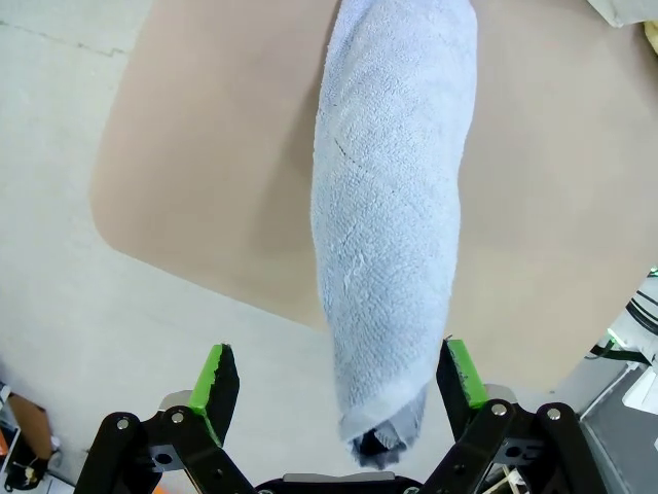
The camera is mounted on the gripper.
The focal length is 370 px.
- Distance from camera: which is greater, point column 233, row 59 or point column 327, row 251?
A) point column 327, row 251
B) point column 233, row 59
- B) point column 233, row 59
- Distance from camera: which is greater, the lavender-blue towel at column 397, row 205 or point column 581, row 201?
A) point column 581, row 201
B) the lavender-blue towel at column 397, row 205
- A) point column 581, row 201
- Distance from camera: which is greater, point column 81, row 387 or point column 336, row 44?
A) point column 336, row 44
B) point column 81, row 387
- B) point column 81, row 387
